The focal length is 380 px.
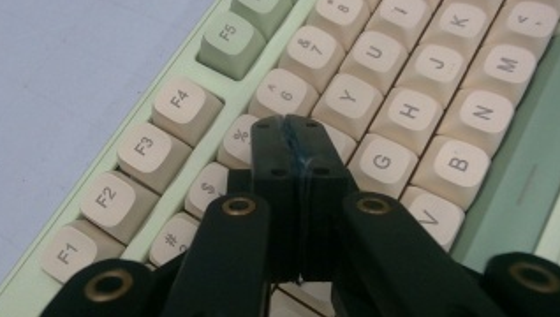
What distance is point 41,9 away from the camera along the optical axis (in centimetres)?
20.1

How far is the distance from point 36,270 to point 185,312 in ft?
0.294

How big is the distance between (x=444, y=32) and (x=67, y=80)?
164mm

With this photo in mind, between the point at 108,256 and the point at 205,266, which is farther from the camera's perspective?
the point at 108,256

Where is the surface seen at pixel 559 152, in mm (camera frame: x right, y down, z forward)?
(79, -2, 112)

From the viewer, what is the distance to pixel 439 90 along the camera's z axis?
12.2 cm

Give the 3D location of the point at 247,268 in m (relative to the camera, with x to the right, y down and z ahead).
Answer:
(-0.005, 0.018, 0.060)

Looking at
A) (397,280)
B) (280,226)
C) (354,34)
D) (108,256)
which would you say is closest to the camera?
(397,280)

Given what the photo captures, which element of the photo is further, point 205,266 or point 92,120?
point 92,120

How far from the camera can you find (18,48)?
19.3 centimetres

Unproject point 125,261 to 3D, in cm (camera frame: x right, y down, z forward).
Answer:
(-2.7, 1.8, 6.4)

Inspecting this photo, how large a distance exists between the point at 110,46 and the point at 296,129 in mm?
130

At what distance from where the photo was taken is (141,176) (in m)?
0.115

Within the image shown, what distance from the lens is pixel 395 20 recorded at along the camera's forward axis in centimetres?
13.1

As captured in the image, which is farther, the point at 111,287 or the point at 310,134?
the point at 310,134

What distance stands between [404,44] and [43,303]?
0.460ft

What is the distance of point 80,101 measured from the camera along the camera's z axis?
175 mm

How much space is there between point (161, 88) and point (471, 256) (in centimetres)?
11.0

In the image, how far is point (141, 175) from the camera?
11.5cm

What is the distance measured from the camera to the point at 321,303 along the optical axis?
0.333 ft

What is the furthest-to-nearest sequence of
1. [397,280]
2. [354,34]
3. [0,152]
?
[0,152]
[354,34]
[397,280]

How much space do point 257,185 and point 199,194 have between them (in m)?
0.035

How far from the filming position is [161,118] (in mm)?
120
